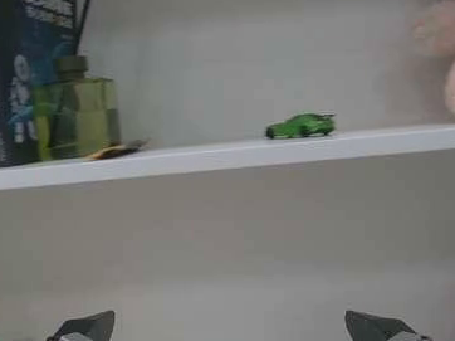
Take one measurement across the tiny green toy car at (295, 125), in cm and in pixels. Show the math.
True size ~ 7.5 cm
Opposite edges: (266, 129), (334, 122)
Size in the image = sqrt((334 - 266)**2 + (129 - 122)**2) = 68 px
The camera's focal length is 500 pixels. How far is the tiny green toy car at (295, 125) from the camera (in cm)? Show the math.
Distance = focal length * true size / size in the image = 500 * 7.5 / 68 = 55.1 cm
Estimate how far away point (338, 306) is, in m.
0.716
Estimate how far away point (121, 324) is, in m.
0.744
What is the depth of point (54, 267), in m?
0.736
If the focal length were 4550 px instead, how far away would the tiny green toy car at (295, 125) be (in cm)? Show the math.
Distance = focal length * true size / size in the image = 4550 * 7.5 / 68 = 501.8 cm
